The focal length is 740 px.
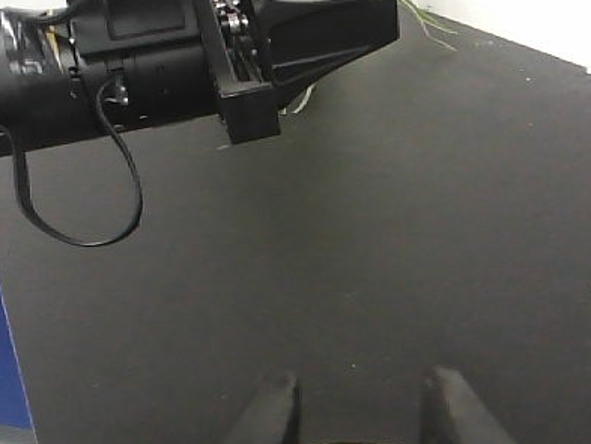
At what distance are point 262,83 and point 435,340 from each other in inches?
11.83

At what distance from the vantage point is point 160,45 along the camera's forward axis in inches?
12.46

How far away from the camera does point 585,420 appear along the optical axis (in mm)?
442

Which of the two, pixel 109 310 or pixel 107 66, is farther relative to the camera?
pixel 109 310

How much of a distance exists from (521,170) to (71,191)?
460 mm

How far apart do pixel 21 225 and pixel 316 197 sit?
27.8 centimetres

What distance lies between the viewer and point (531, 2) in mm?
1026

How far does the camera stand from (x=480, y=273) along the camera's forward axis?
23.42 inches

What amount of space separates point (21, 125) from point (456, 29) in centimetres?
96.1

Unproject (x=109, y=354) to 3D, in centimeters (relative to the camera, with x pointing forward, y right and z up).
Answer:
(54.9, -13.4, -9.6)

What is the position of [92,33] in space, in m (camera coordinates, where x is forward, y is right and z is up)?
(0.315, -0.082, 0.076)

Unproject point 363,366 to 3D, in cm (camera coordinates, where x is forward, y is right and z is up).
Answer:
(51.0, 4.7, -10.0)

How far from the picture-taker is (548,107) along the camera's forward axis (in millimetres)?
891

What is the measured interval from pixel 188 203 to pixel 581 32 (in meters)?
0.57

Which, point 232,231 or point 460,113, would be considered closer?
point 232,231

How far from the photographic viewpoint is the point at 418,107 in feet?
3.02

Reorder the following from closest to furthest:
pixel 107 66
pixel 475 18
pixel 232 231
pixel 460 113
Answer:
1. pixel 107 66
2. pixel 232 231
3. pixel 460 113
4. pixel 475 18

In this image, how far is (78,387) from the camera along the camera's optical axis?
52.0 centimetres

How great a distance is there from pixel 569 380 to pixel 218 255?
0.31m

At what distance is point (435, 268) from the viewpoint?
0.61 m

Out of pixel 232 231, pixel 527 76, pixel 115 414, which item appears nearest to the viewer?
pixel 115 414

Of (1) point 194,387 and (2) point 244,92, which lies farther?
(1) point 194,387

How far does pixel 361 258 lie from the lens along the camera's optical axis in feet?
2.08
